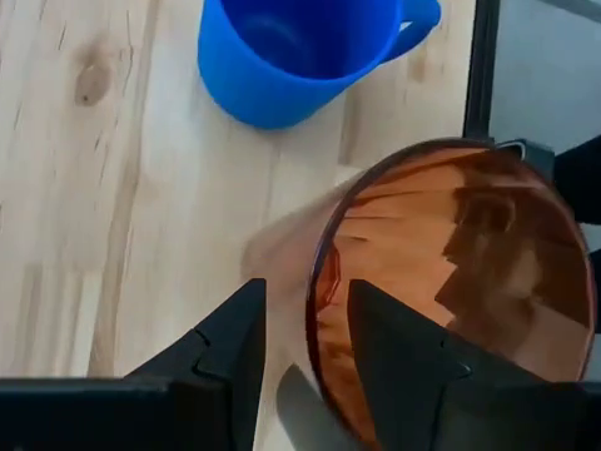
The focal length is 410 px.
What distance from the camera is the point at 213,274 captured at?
0.256 meters

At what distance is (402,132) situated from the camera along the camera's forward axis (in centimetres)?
30.7

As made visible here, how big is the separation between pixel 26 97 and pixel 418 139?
0.860 feet

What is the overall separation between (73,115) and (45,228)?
0.224 ft

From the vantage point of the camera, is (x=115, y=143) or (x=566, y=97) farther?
(x=566, y=97)

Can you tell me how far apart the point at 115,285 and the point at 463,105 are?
0.943ft

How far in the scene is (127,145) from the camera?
242mm

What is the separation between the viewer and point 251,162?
0.267 metres

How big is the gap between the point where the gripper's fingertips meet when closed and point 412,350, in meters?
0.044

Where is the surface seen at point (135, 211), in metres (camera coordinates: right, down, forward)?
(-0.101, -0.009, 0.242)

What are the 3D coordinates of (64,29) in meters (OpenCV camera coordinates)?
(-0.141, -0.117, 0.232)

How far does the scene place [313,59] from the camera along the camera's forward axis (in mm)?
267

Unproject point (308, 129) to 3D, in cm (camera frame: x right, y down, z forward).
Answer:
(0.5, -6.6, 28.2)

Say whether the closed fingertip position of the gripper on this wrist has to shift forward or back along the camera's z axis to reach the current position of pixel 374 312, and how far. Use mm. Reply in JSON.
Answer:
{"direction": "back", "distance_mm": 26}

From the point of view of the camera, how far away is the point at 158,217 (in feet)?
0.807

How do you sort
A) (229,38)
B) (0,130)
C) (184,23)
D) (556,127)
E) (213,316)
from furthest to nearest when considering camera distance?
1. (556,127)
2. (184,23)
3. (0,130)
4. (229,38)
5. (213,316)

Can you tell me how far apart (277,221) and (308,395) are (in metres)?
0.116

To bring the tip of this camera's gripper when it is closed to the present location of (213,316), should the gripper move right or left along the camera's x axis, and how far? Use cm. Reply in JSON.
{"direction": "left", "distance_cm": 2.1}

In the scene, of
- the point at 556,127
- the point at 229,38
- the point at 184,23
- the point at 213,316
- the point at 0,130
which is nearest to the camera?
the point at 213,316

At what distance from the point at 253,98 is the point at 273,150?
0.203ft

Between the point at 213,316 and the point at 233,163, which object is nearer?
the point at 213,316

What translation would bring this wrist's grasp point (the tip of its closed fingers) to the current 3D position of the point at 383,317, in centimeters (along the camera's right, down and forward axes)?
(1.3, -0.2, -2.9)

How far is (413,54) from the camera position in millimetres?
314

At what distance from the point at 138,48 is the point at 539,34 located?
142.1cm

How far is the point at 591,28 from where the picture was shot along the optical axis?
1.377m

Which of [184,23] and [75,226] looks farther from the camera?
[184,23]

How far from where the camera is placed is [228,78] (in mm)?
211
